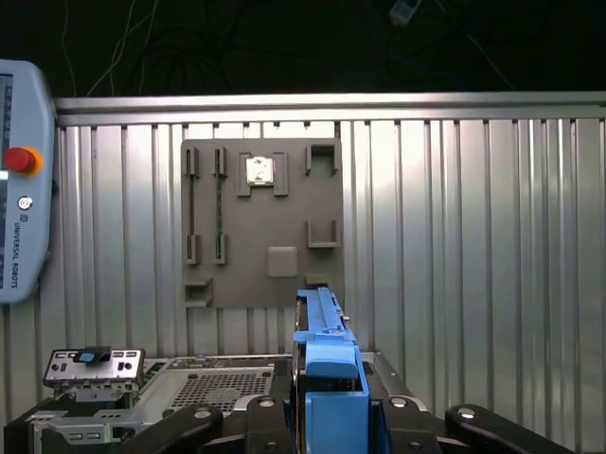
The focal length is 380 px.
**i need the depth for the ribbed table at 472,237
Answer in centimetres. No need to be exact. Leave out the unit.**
50

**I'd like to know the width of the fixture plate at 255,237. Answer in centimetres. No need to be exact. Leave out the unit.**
20

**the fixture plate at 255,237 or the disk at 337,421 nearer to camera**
disk

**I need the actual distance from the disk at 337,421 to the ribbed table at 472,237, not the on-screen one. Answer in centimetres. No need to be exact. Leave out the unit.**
44

